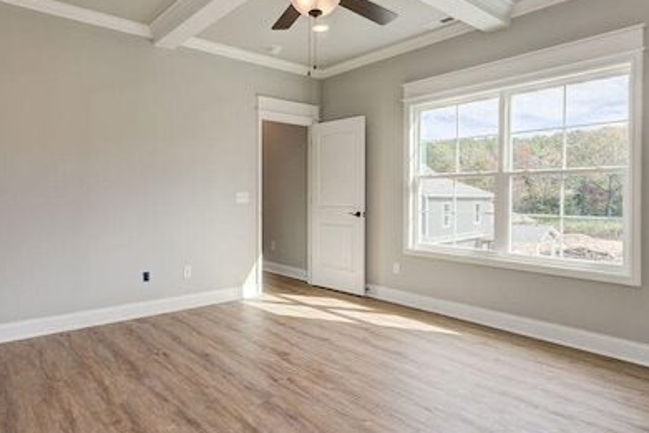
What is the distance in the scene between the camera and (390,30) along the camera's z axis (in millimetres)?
4284

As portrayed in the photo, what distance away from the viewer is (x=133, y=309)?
405cm

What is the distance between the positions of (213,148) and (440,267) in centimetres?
272

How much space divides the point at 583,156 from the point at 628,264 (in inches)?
34.5

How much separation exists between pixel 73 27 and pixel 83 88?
54 cm

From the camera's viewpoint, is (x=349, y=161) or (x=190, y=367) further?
(x=349, y=161)

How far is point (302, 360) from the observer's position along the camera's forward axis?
318 cm

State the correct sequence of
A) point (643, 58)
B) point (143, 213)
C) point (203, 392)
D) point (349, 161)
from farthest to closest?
1. point (349, 161)
2. point (143, 213)
3. point (643, 58)
4. point (203, 392)

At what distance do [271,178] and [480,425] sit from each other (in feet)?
16.4

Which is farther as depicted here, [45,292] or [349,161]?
[349,161]

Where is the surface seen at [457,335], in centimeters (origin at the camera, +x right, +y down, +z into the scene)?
(110, 101, 385)

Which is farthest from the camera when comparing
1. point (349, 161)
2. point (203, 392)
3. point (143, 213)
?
point (349, 161)

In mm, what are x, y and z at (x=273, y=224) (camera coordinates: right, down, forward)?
(-852, 124, 6784)

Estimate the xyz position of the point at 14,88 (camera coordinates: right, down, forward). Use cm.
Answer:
(-256, -105, 328)

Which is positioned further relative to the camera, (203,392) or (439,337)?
(439,337)

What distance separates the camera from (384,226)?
503 cm

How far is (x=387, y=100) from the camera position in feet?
16.2

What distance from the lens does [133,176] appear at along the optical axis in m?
4.02

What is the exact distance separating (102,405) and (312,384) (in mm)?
1262

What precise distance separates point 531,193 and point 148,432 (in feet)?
11.4

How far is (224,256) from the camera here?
4797mm

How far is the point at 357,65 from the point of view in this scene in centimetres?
516

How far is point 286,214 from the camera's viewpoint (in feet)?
21.3
